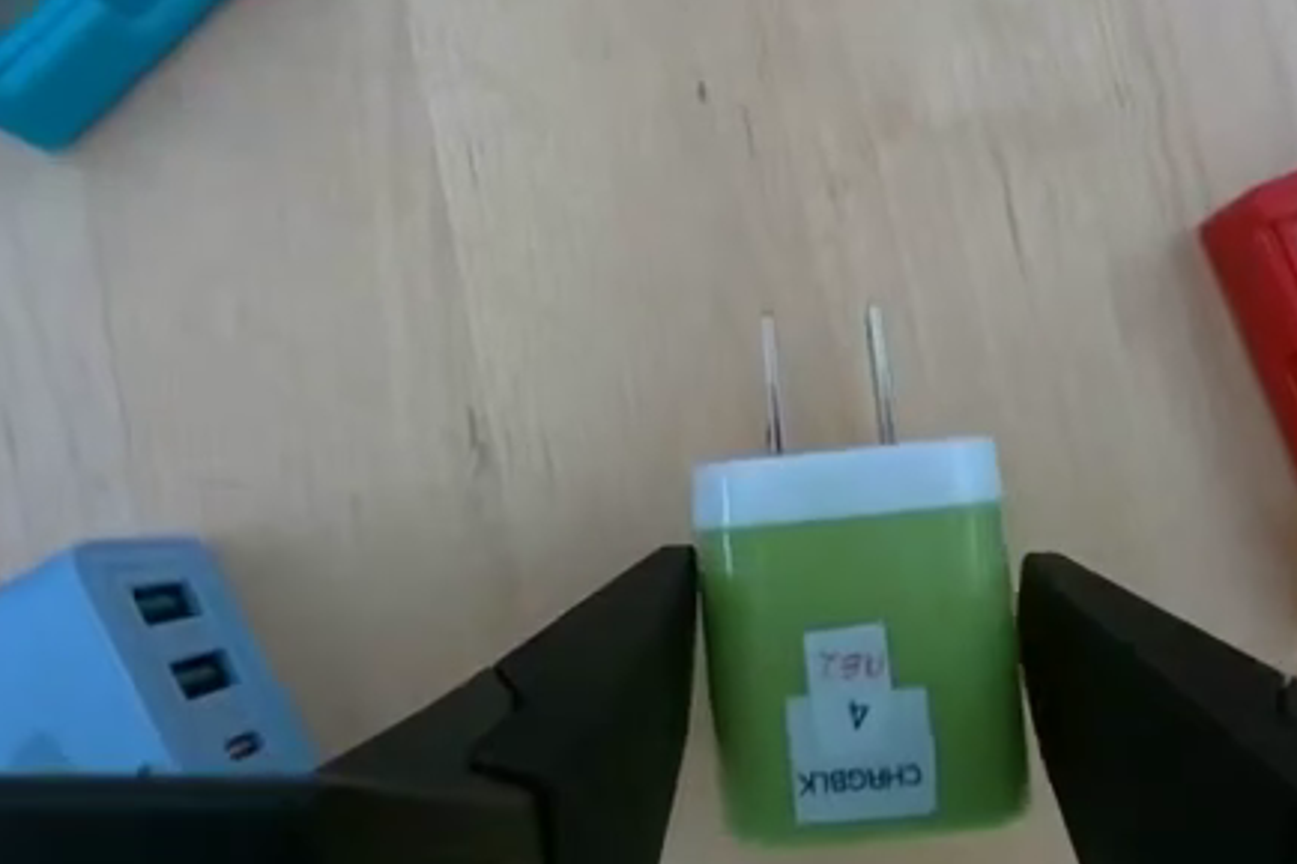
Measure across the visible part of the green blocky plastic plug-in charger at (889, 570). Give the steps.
Physical span ≈ 3.0 cm
Edge pixels: (703, 589), (1006, 559)
Span in the image = sqrt((1006 - 703)^2 + (589 - 559)^2) = 304 px
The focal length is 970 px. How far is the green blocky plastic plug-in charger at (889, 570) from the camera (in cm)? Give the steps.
Depth = focal length * physical span / span in the image = 970 * 3.0 / 304 = 9.6 cm
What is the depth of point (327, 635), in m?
0.12
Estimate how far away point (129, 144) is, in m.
0.13
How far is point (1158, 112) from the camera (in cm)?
13.2
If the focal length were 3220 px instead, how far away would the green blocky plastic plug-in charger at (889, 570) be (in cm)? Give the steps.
Depth = focal length * physical span / span in the image = 3220 * 3.0 / 304 = 31.8 cm
